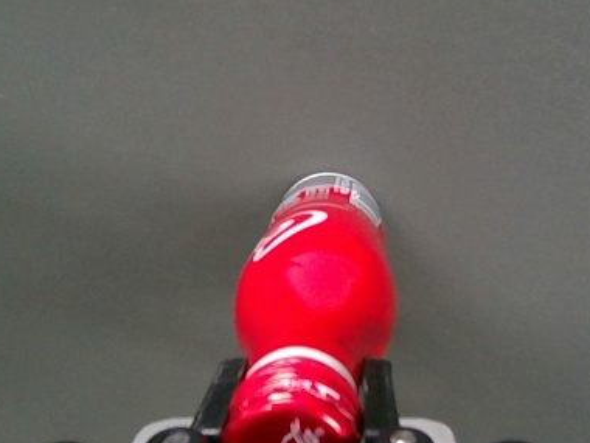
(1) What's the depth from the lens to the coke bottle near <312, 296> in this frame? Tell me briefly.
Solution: It's roughly 155mm from the lens.
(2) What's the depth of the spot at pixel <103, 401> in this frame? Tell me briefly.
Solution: It's roughly 323mm from the lens.
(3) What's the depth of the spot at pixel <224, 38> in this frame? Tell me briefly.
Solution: It's roughly 276mm from the lens.
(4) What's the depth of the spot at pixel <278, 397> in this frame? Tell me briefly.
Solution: It's roughly 118mm from the lens.
